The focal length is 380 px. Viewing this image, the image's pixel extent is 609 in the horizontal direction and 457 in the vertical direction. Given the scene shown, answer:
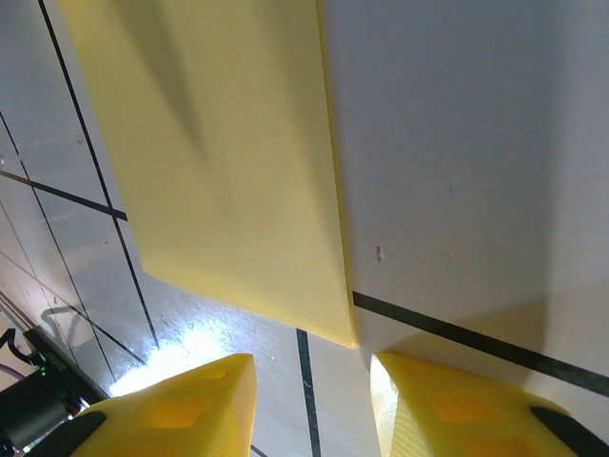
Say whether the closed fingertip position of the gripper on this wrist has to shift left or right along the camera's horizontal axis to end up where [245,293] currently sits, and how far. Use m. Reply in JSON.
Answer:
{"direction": "left", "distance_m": 0.020}

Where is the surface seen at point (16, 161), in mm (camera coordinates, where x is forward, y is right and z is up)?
(216, -167, 41)

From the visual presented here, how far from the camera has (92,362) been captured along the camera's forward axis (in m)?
0.31

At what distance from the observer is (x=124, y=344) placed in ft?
0.75

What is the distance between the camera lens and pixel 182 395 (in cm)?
7.1

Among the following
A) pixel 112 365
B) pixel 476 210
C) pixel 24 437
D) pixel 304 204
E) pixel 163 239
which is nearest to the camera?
pixel 476 210

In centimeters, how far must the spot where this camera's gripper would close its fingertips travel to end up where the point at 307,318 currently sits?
1.4

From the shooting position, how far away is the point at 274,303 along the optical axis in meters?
0.11

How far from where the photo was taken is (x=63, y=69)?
133 mm

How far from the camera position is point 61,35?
0.12 metres

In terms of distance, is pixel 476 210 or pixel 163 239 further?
pixel 163 239

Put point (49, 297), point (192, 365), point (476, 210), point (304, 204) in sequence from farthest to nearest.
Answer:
1. point (49, 297)
2. point (192, 365)
3. point (304, 204)
4. point (476, 210)

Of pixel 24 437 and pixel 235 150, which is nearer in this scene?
pixel 235 150

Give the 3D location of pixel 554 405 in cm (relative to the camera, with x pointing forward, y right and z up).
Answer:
(6.5, 4.4, -3.0)

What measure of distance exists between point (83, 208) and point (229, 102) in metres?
0.13

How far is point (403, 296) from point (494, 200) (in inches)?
1.11

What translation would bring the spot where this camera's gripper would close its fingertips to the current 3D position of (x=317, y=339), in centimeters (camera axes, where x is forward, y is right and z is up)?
(1.0, 0.2, 0.5)

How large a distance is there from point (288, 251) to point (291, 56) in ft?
0.15

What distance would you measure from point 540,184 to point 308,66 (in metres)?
0.04

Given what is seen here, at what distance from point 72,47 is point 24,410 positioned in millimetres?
397

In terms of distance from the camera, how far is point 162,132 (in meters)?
0.11

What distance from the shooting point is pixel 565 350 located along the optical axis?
6.1cm

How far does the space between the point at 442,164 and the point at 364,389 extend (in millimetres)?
64

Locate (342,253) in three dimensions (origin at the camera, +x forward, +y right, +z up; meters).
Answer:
(0.084, 0.008, -0.005)

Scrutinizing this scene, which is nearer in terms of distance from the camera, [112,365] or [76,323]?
[112,365]

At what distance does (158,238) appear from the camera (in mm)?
139

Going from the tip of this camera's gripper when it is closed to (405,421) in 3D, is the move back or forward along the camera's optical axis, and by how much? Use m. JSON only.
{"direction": "back", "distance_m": 0.030}
